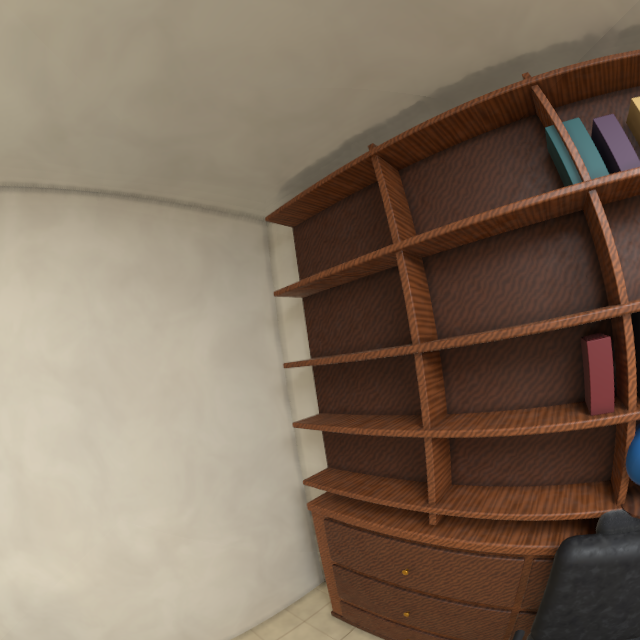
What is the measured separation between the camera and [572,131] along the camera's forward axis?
1.781 feet

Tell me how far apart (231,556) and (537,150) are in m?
2.393

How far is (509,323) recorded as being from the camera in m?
0.890

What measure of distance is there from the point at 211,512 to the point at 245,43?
1994 mm

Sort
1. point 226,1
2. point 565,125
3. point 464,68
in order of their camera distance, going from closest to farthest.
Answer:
point 226,1
point 565,125
point 464,68

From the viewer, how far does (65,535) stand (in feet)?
2.281

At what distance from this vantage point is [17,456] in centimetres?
66.0

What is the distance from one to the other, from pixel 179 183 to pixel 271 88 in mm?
721

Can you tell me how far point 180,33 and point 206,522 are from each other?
6.653ft

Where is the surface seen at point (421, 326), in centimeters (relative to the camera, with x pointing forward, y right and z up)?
(99.2, 35.4, -2.3)

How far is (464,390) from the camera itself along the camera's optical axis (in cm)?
100.8

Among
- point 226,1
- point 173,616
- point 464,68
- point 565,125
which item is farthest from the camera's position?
point 173,616

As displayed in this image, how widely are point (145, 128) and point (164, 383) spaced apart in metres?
1.132

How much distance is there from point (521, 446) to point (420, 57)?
4.718 feet

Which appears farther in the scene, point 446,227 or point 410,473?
point 410,473

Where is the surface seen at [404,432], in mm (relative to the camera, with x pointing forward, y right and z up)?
(975, 302, -402)

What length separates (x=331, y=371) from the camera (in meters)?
1.469

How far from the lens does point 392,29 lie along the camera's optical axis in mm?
587

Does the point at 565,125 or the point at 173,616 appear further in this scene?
the point at 173,616

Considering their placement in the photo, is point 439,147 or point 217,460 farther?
point 217,460

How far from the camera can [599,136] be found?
1.630 ft

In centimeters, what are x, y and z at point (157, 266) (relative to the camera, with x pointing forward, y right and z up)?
(132.9, -82.4, 27.1)

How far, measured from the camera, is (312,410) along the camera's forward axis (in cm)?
164.8
